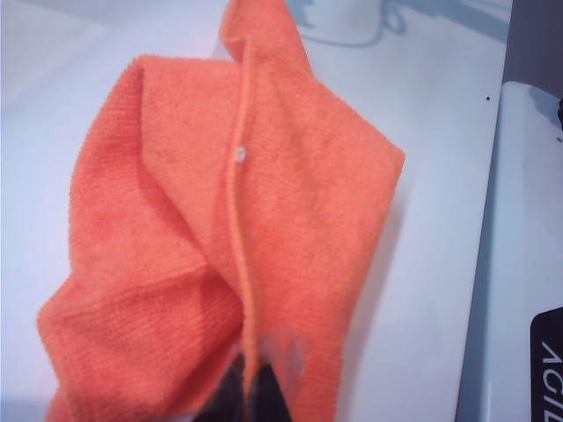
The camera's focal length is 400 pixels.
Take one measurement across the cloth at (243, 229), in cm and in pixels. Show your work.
Real size: about 11.9 cm
Edge pixels: (72, 187), (369, 261)
Size in the image = sqrt((369 - 72)^2 + (261 - 187)^2) = 306 px
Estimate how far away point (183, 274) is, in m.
0.138
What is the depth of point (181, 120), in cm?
14.5
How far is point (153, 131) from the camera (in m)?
0.144
